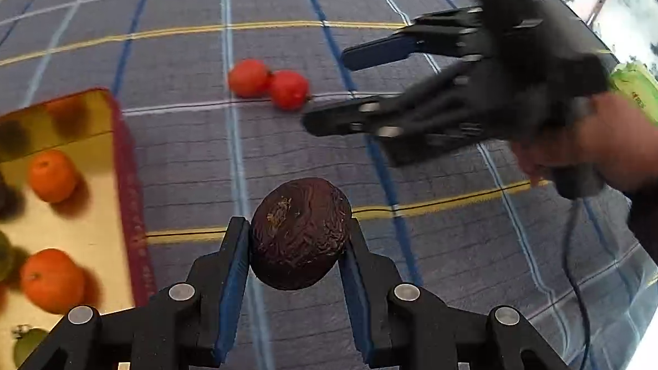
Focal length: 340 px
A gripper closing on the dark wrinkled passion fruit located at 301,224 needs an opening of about 0.030 m.
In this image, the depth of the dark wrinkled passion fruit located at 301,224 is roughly 0.100 m.
